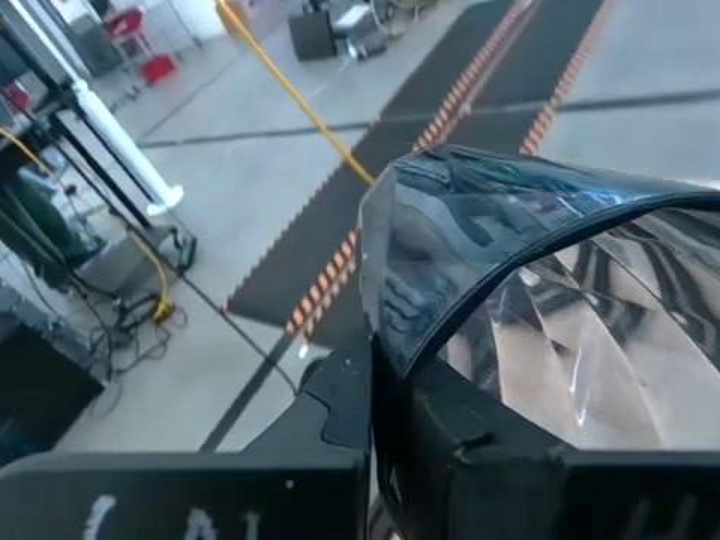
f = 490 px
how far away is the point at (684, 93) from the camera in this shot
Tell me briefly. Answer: Estimated at 1.95 metres.
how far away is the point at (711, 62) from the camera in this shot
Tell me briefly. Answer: Estimated at 2.02 metres.
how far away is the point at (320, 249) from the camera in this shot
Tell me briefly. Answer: Estimated at 2.20 metres.
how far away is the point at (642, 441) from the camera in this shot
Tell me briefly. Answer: Estimated at 0.12 metres.
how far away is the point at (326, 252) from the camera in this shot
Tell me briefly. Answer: Estimated at 2.16 metres.
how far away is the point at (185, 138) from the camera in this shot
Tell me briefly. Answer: Estimated at 4.15 metres.
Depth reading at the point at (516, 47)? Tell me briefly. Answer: Looks like 2.80 metres.
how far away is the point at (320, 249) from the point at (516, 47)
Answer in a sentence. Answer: I'd say 1.69 metres.
